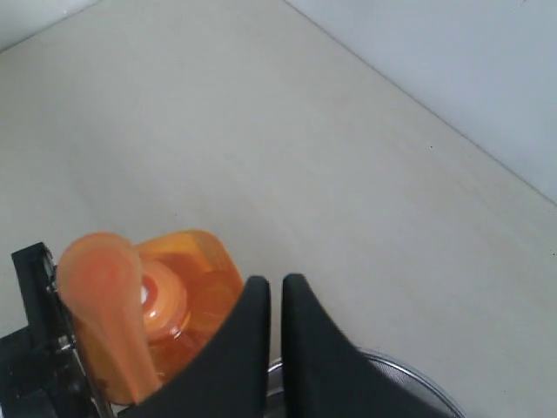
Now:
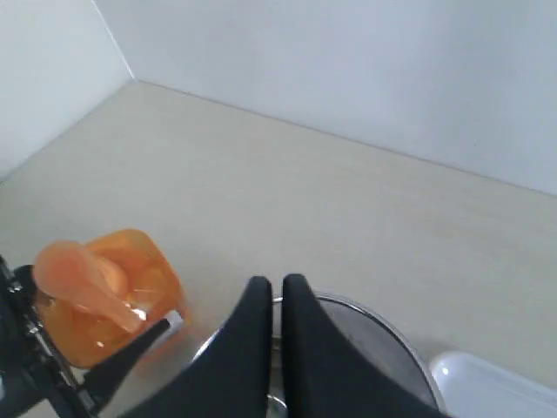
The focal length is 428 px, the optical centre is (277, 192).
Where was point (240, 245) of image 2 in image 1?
[305, 233]
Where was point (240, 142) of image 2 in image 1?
[329, 89]
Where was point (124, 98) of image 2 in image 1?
out of view
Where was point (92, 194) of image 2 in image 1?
[139, 98]
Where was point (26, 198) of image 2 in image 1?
[59, 73]
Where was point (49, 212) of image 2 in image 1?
[84, 104]
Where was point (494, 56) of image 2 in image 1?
out of view
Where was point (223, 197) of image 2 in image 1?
[295, 160]
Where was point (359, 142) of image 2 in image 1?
[476, 143]
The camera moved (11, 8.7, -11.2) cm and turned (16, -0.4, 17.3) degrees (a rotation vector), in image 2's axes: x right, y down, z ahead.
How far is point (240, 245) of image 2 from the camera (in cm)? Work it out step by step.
Match in image 1: (305, 233)
Lens distortion: small
With the camera's turn undone = (305, 233) rotated by (-16, 0.4, -17.3) degrees = (340, 347)
Shift in y = 347 − 245 = 102 px
Pixels from centre = 347 − 192 = 155 px
Depth = (focal length × move down − pixels from centre × move ahead) ÷ shift = (428 × 8.7 − 155 × (-11.2)) ÷ 102 = (3723.6 − (-1736)) ÷ 102 = 5459.6 ÷ 102 = 53.5 cm
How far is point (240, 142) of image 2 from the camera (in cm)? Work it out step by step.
Match in image 1: (329, 89)
Lens distortion: small
With the camera's turn undone = (329, 89) rotated by (-16, 0.4, -17.3) degrees = (316, 198)
Shift in x = 316 − 240 = 76 px
Pixels from centre = 316 − 277 = 39 px
Depth = (focal length × move right − pixels from centre × move ahead) ÷ shift = (428 × 11 − 39 × (-11.2)) ÷ 76 = (4708 − (-436.8)) ÷ 76 = 5144.8 ÷ 76 = 67.7 cm
